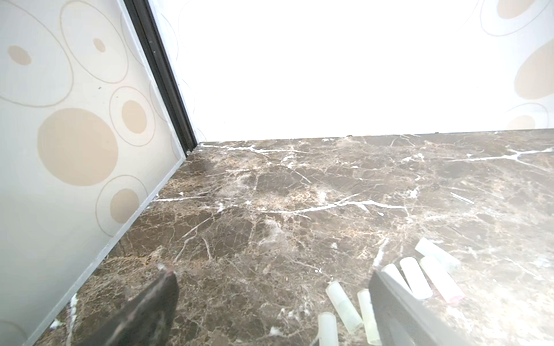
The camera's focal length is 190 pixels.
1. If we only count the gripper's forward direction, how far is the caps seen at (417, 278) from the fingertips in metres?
0.058 m
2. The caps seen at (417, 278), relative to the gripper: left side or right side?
right
